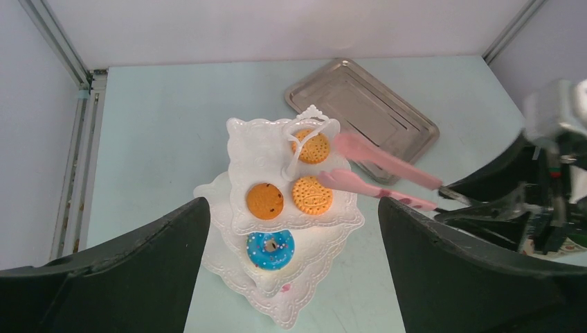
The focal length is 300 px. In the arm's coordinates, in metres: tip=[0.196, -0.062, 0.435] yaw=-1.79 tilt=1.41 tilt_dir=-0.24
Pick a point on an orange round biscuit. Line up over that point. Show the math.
Orange round biscuit: pixel (311, 194)
Going straight down, the gripper lands at: (267, 288)
Error right in the picture ≈ 0.042 m
Error up in the picture ≈ 0.086 m
Picture right, in the arm's axes = (cos(yaw), sin(yaw)) = (cos(-1.79), sin(-1.79)) = (-0.217, -0.976)
Picture up, in the arm's axes = (-sin(yaw), cos(yaw)) = (0.976, -0.217)
Move = error right * picture right + error up * picture up = 0.042 * (-0.217, -0.976) + 0.086 * (0.976, -0.217) = (0.075, -0.060) m
Goal = tip + move = (0.196, -0.062) + (0.075, -0.060) = (0.271, -0.122) m
Distance to move = sqrt(0.075^2 + (-0.060)^2) = 0.096 m
Lined up before moving (within 0.02 m)? 0.096 >= 0.02, so no
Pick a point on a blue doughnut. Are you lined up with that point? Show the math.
Blue doughnut: pixel (272, 245)
Going straight down, the gripper lands at: (267, 288)
Error right in the picture ≈ 0.005 m
Error up in the picture ≈ 0.059 m
Picture right, in the arm's axes = (cos(yaw), sin(yaw)) = (cos(-1.79), sin(-1.79)) = (-0.217, -0.976)
Picture up, in the arm's axes = (-sin(yaw), cos(yaw)) = (0.976, -0.217)
Move = error right * picture right + error up * picture up = 0.005 * (-0.217, -0.976) + 0.059 * (0.976, -0.217) = (0.056, -0.018) m
Goal = tip + move = (0.196, -0.062) + (0.056, -0.018) = (0.252, -0.080) m
Distance to move = sqrt(0.056^2 + (-0.018)^2) = 0.059 m
Lined up (within 0.02 m)? 0.059 >= 0.02, so no
